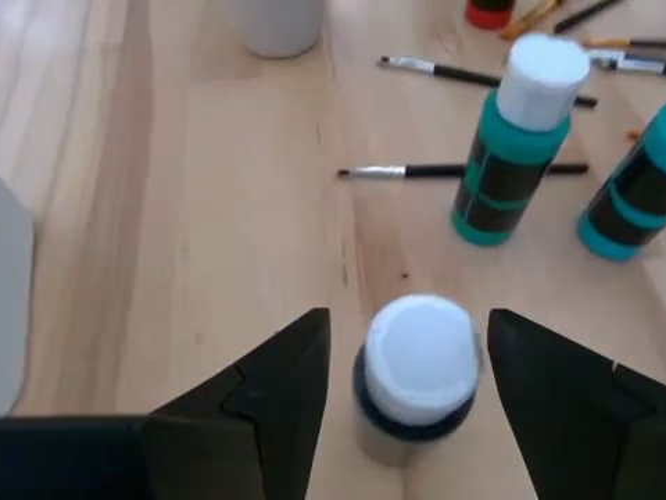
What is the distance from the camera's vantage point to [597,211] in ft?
0.669

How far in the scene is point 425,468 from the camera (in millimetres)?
172

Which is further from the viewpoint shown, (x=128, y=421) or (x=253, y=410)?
(x=253, y=410)

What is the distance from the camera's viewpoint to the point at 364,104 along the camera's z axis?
0.904ft

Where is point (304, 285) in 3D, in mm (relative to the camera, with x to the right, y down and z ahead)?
(-13, 17, 216)

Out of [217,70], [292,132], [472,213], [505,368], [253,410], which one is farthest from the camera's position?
[217,70]

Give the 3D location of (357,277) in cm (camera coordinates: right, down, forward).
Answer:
(1.2, 1.3, 21.6)

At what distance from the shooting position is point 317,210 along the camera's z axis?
23.7cm

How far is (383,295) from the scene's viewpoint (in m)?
0.211

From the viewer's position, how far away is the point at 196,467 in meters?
0.045

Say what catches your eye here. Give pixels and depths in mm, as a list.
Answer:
- white cap (418,364): 106 mm

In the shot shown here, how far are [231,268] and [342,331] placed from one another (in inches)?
2.48

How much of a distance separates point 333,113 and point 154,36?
144 millimetres

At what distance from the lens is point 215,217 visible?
23.8cm

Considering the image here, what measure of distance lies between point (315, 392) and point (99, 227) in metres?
0.192

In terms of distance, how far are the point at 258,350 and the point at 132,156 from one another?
0.711 feet

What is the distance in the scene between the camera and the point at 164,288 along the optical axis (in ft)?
0.719

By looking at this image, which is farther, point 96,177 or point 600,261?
point 96,177
